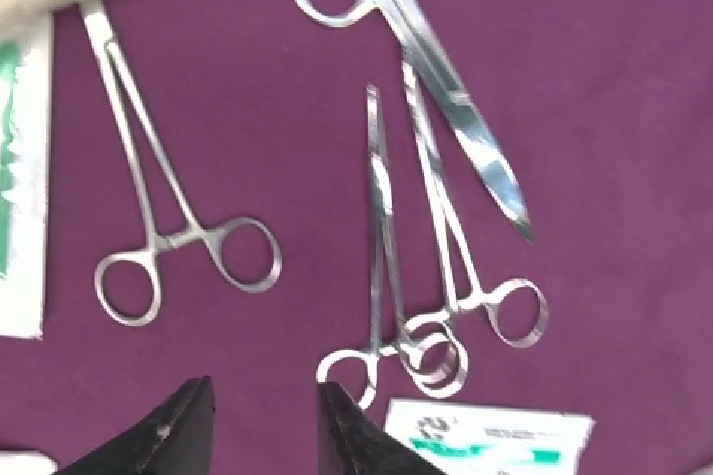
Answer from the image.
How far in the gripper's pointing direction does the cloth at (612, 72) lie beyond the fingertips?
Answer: Approximately 120 mm.
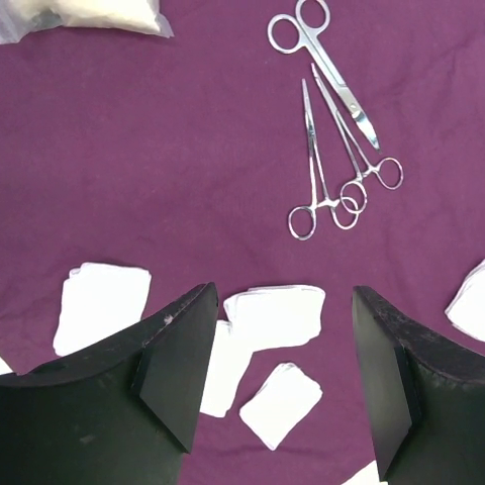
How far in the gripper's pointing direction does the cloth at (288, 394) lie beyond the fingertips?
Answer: Approximately 40 mm.
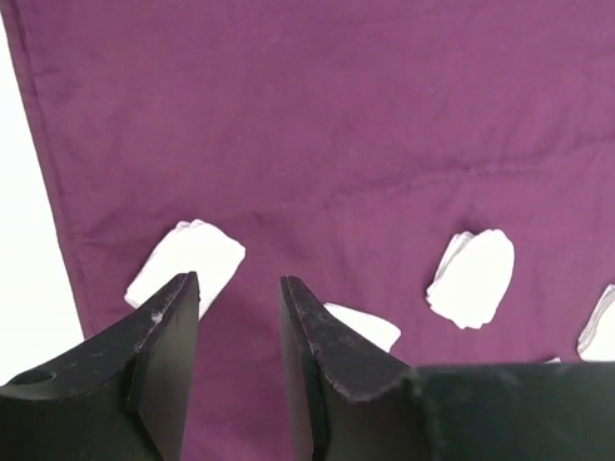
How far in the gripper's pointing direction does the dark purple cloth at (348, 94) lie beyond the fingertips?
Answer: Approximately 215 mm.
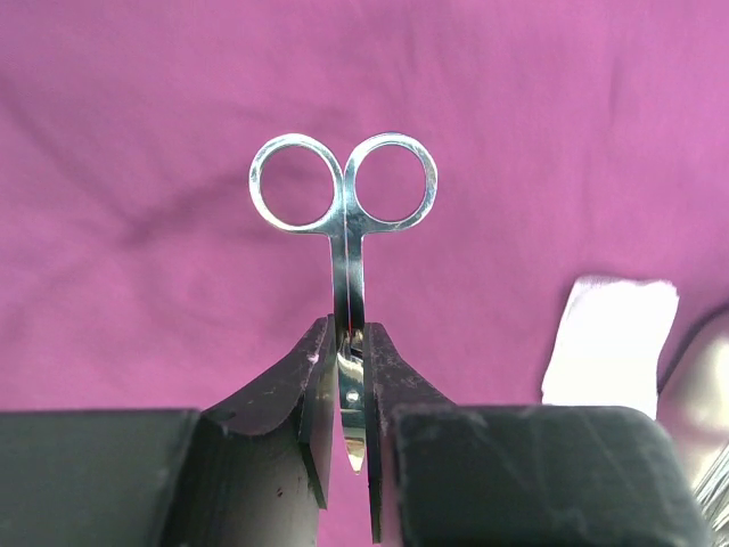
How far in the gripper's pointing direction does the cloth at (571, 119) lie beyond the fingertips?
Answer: Approximately 71 mm.
